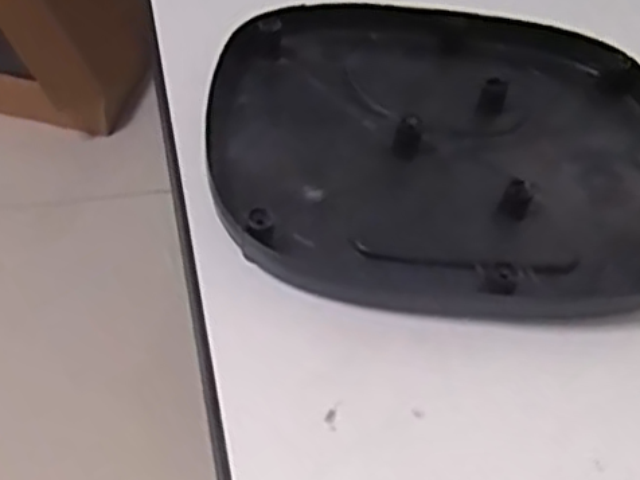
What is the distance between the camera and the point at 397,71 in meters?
0.43

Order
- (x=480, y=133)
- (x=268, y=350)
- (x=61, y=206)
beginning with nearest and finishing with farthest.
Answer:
(x=268, y=350) → (x=480, y=133) → (x=61, y=206)

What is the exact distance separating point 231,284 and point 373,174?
86 millimetres

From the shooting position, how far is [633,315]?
0.35 metres

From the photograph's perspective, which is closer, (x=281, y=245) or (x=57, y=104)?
(x=281, y=245)

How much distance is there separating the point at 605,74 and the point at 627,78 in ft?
0.04

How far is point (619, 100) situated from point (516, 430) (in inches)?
8.04

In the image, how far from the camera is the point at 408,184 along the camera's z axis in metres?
0.38

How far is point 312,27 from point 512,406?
22.3 centimetres

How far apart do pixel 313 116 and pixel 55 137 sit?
109.2 centimetres

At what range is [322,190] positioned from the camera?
37.4cm

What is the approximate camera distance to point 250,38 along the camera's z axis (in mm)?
421

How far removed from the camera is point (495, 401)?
0.33 m

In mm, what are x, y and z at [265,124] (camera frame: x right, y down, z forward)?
(-25, -54, 399)

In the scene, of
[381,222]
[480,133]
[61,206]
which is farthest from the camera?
[61,206]

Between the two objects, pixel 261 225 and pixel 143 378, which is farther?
pixel 143 378

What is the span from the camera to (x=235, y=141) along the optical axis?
38.5 centimetres

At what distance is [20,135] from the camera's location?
140.5 centimetres

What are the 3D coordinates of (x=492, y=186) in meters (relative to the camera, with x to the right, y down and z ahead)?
(0.078, -0.024, 0.388)

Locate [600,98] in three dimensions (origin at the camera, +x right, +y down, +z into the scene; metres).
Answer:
(0.146, -0.074, 0.446)

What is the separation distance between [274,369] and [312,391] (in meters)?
0.02

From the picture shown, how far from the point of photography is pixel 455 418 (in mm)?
317

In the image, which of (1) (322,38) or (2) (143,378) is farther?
(2) (143,378)
